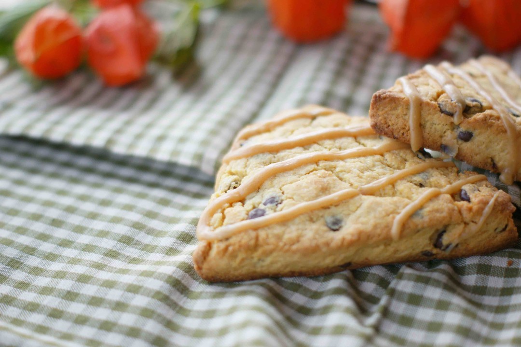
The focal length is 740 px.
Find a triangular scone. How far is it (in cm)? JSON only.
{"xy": [339, 202], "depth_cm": 24.3}
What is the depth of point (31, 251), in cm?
26.9
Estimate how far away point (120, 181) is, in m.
0.309
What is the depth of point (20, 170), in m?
0.321
